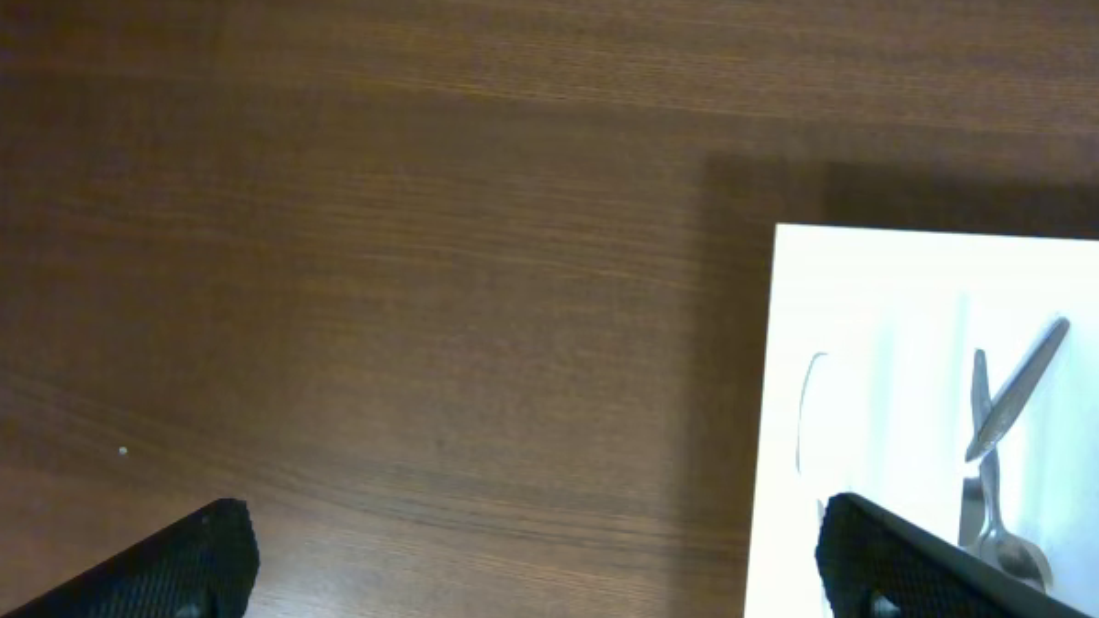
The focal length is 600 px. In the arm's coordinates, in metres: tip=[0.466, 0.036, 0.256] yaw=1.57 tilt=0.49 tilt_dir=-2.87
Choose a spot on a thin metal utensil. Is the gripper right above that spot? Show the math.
Thin metal utensil: at (1008, 407)
Where the gripper would land: (602, 382)
Offset right in the picture ≈ 0.223 m
Offset up in the picture ≈ -0.010 m
Picture right, in the arm's axes = (cos(yaw), sin(yaw)) = (cos(1.57), sin(1.57)) = (0.001, 1.000)
Picture up, in the arm's axes = (-sin(yaw), cos(yaw)) = (-1.000, 0.001)
Move = offset right × picture right + offset up × picture up = 0.223 × (0.001, 1.000) + (-0.010) × (-1.000, 0.001) = (0.010, 0.223) m
Goal = tip + move = (0.466, 0.036) + (0.010, 0.223) = (0.476, 0.259) m
Distance to move = √(0.010² + 0.223²) = 0.223 m
Lined up (within 0.02 m)? 0.223 ≥ 0.02, so no
